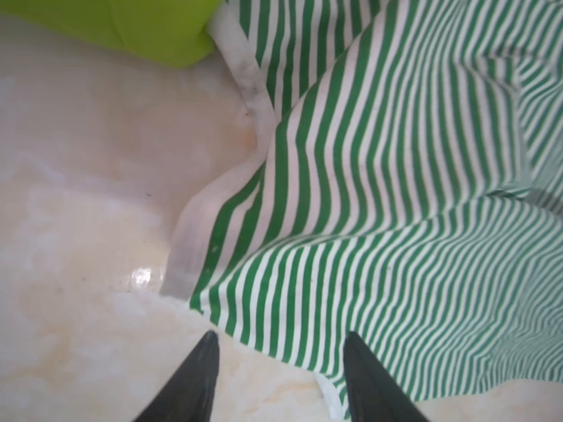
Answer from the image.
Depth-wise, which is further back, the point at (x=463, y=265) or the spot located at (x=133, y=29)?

the point at (x=463, y=265)

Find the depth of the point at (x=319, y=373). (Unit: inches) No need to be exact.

8 inches

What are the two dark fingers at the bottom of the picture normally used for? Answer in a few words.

Gripping and holding objects.

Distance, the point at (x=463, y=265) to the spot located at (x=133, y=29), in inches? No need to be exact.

10 inches

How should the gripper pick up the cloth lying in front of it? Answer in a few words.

Pinch a raised fold, lift gently.

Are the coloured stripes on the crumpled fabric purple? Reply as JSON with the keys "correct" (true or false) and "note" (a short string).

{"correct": false, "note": "The coloured stripes are green, not purple."}

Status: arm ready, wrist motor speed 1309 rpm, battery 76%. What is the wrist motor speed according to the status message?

The wrist motor speed is 1309 rpm.

